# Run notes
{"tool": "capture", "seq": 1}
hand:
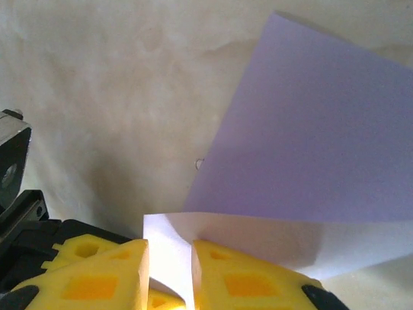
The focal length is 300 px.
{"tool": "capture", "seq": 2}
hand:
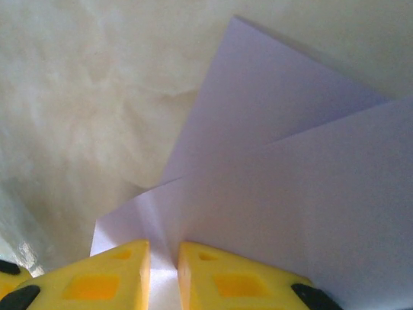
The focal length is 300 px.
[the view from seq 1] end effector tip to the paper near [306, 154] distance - 5 centimetres.
